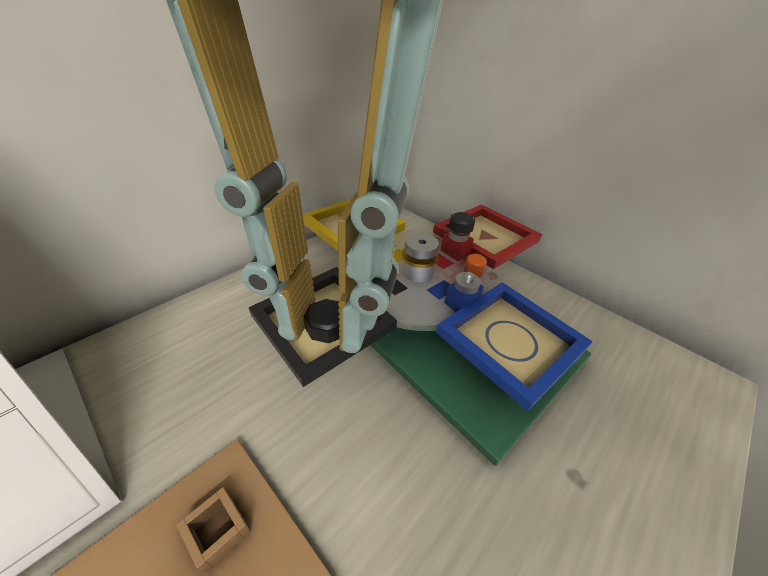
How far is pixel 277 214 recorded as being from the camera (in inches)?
6.36

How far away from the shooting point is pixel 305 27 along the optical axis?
373 millimetres

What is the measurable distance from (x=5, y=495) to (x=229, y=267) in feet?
0.960

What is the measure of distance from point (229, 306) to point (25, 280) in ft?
0.568

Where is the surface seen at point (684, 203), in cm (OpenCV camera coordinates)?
(30.6, -8.6, 34.4)

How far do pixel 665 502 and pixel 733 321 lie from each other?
0.732 feet

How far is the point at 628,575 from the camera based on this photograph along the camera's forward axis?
0.748ft

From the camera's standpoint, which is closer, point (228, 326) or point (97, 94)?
point (97, 94)

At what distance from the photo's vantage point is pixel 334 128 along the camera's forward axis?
46.5 centimetres

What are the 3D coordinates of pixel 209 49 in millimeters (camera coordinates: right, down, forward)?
(-63, -86, 121)

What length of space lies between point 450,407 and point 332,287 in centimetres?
16.7

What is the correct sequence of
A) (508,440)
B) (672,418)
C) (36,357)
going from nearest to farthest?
(508,440) < (672,418) < (36,357)

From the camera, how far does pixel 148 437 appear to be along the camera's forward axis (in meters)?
0.282

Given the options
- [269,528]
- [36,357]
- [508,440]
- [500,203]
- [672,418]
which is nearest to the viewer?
[269,528]

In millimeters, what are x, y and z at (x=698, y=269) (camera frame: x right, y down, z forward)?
(336, -20, 360)

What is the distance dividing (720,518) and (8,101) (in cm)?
61.9

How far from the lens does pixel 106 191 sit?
317 millimetres

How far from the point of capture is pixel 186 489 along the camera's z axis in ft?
0.813

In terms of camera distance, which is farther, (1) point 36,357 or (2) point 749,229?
(1) point 36,357

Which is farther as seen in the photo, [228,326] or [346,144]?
[346,144]

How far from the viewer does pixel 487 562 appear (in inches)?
9.05

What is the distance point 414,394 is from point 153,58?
382 millimetres

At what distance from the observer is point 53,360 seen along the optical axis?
331mm
